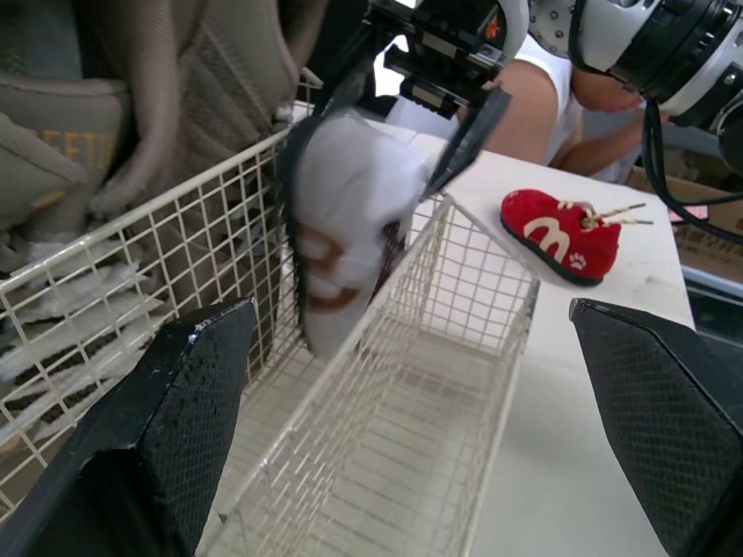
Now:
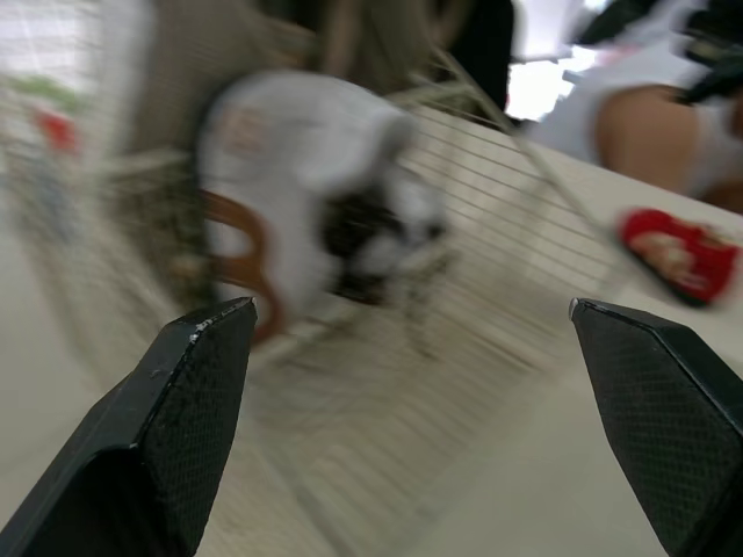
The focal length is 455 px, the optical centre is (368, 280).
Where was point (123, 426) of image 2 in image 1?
on the gripper
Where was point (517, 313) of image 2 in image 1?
[429, 330]
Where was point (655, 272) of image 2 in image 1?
[546, 256]
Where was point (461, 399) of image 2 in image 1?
[393, 447]
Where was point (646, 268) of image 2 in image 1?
[536, 253]
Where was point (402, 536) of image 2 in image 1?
out of view
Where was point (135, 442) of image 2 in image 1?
on the gripper
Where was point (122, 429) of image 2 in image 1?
on the gripper
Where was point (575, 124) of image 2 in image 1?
hidden
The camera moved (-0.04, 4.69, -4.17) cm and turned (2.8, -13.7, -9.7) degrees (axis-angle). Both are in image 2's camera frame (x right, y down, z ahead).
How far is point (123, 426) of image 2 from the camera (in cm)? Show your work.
Match in image 1: it moves with the camera, so can't triangulate
Estimated depth ≈ 5.7 cm
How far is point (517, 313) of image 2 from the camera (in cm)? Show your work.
Match in image 1: (429, 330)
Lens distortion: small
With the camera's turn undone = (429, 330) rotated by (-2.8, 13.7, 9.7) degrees = (534, 376)
Parallax in y = 376 − 313 = 63 px
Pixels from centre = 376 − 280 = 96 px
Depth = (focal length × move down − pixels from centre × move ahead) ÷ parallax = (455 × 4.69 − 96 × (-4.17)) ÷ 63 = (2133.95 − (-400.32)) ÷ 63 = 2534.27 ÷ 63 = 40.2 cm
